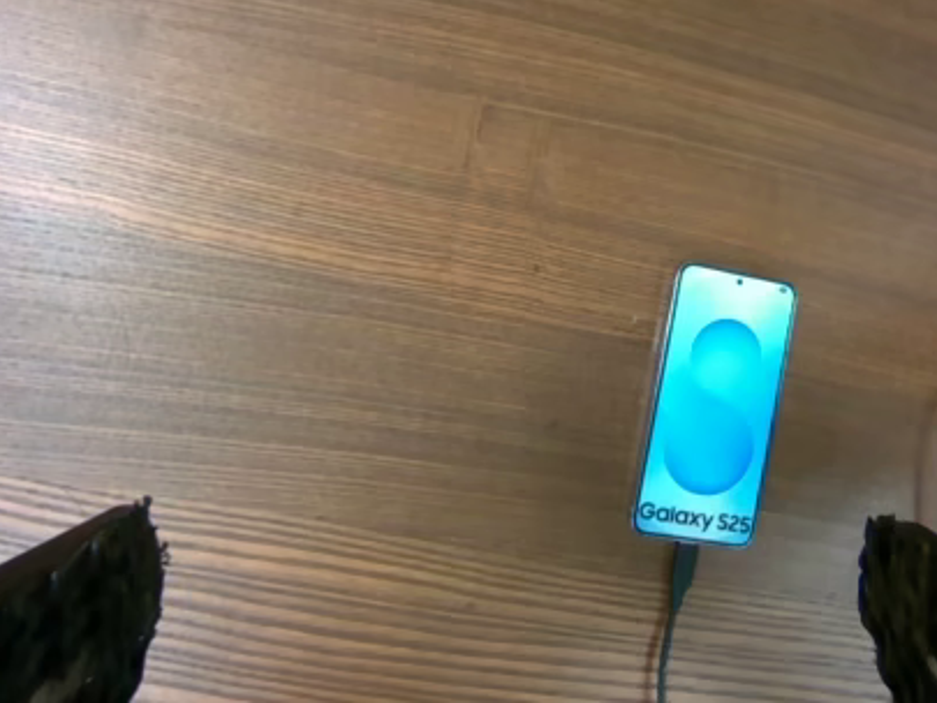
**Question:** For a two-finger grasp, how wide is the phone? A rough figure will do.
**Answer:** 68 mm

**Question:** Measure longest side of the phone. A rough figure will do.
**Answer:** 144 mm

**Question:** How far away from the viewer does the phone sit? A rough figure will do.
**Answer:** 402 mm

